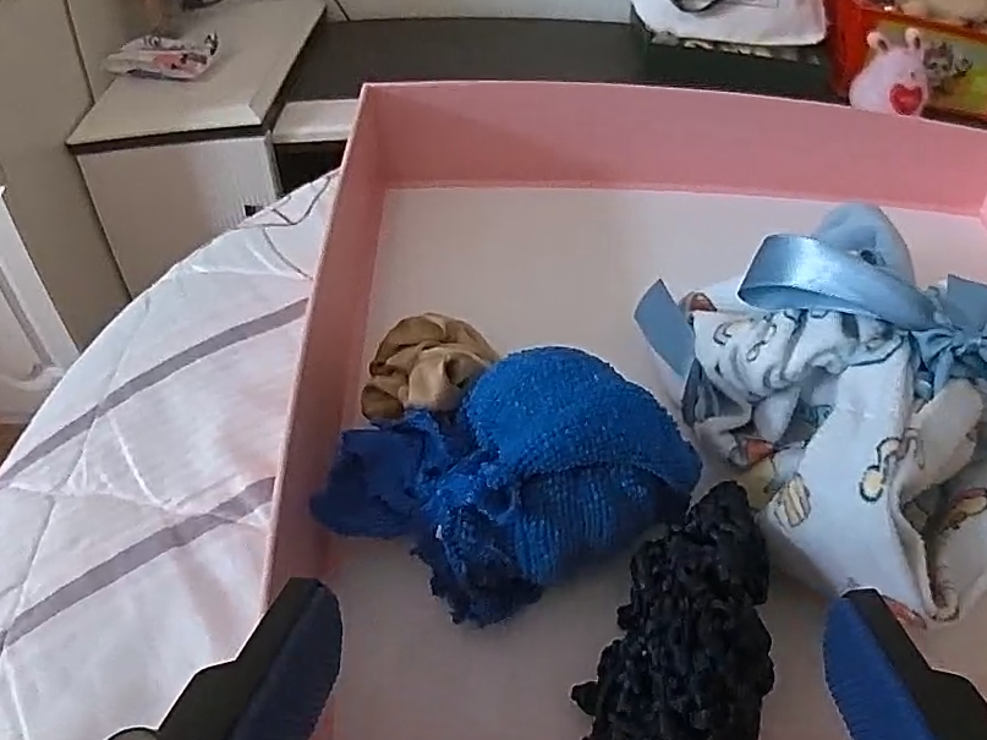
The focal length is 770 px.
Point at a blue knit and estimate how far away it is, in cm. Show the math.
Location: (559, 459)
Edge pixels: (461, 406), (561, 577)
Size in the image = sqrt((561 - 461)**2 + (577 - 406)**2) = 198 px
True size ~ 4.9 cm
Distance = focal length * true size / size in the image = 770 * 4.9 / 198 = 19.1 cm
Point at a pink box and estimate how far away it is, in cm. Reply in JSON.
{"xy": [525, 210], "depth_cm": 31.0}
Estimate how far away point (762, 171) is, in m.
0.324
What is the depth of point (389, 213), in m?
0.302
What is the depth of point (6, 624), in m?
0.175
